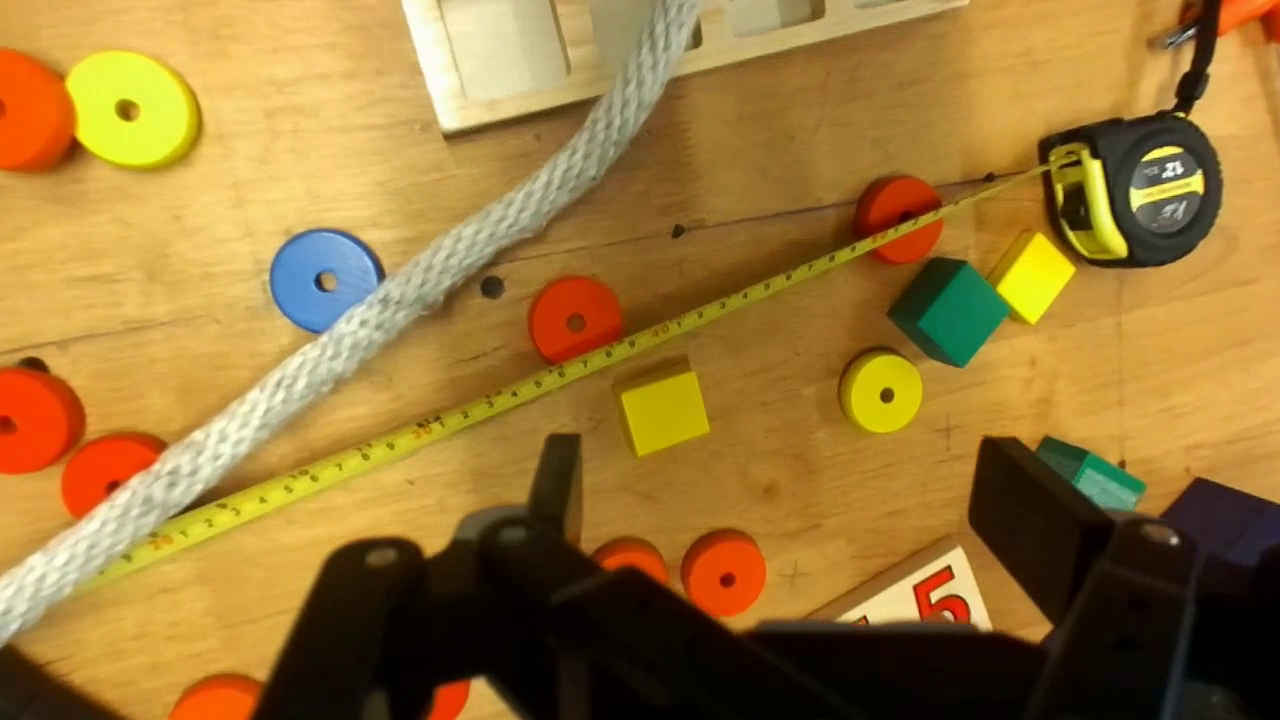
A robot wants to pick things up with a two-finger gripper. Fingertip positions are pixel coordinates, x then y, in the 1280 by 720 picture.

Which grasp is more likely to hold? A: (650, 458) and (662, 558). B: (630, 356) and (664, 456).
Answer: B

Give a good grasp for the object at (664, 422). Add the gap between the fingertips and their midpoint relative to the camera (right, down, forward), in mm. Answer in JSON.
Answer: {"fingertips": [[594, 424], [716, 385]], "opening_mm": 54, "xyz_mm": [6, 17, 305]}

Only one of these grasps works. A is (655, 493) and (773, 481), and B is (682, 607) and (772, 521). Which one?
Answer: B

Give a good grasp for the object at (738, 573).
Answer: [[672, 604], [772, 526]]

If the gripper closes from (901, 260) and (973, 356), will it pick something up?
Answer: Yes

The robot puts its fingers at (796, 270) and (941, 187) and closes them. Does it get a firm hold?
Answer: No

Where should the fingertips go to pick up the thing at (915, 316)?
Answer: [[878, 370], [992, 247]]

